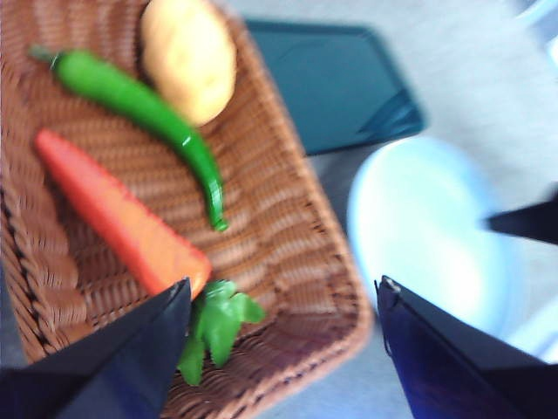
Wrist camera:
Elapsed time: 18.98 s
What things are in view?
Basket, green pepper, carrot, potato-like item, green leafy piece, pale blue dish, dark teal rectangular item, black gripper
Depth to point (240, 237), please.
Around 30.4 cm
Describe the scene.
A brown woven basket holds a long green pepper, an orange-red carrot with a green top and a yellowish-tan lumpy item. To its right, a pale blue round dish and a dark teal rectangular item rest on a grey surface. Dark gripper parts show at the bottom of the view.
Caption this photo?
Toy-like vegetables sit in a brown woven basket beside a pale blue round dish.
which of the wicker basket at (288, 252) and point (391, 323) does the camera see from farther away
The wicker basket at (288, 252)
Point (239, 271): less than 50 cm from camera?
Yep
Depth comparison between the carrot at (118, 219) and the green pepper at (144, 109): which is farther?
The green pepper
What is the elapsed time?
The elapsed time is 18.98 s.
